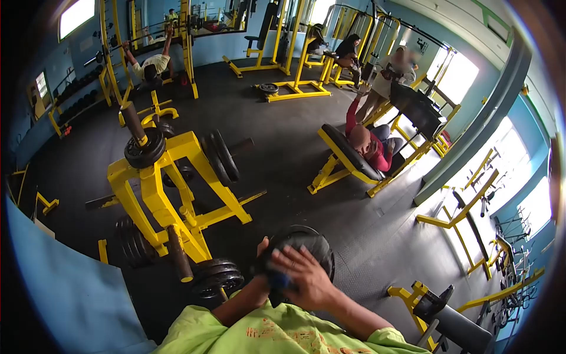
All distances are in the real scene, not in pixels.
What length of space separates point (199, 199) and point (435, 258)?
2770mm

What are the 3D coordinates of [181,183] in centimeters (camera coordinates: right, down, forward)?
(-66.9, 3.0, 105.3)

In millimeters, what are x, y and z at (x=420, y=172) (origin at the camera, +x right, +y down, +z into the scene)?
(2158, -103, 2276)

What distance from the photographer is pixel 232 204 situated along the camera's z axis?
3.530 feet

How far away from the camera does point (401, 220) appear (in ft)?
5.750

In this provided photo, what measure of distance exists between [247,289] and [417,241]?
82.03 inches

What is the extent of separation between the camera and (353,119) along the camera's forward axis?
1563 mm

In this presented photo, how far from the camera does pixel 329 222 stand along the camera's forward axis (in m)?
1.563

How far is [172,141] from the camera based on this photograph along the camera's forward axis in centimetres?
53.7

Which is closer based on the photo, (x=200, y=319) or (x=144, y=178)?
(x=200, y=319)

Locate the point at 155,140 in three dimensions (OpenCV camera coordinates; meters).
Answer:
(-0.412, -0.124, 0.464)

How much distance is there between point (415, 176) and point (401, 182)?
48.5cm

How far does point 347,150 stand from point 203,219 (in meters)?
1.057

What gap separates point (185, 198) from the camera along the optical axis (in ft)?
3.637

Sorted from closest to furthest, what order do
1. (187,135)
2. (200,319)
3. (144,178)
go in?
(200,319) → (144,178) → (187,135)

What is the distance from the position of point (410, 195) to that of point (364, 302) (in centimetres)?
149.0

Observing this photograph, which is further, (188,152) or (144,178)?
(188,152)

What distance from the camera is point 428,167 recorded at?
8.085ft

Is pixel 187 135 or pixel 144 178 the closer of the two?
pixel 144 178

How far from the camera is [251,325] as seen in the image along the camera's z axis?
0.746ft

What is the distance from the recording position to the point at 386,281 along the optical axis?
1298 mm

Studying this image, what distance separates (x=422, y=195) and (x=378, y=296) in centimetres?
155.5

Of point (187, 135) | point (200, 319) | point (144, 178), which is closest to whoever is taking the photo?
point (200, 319)
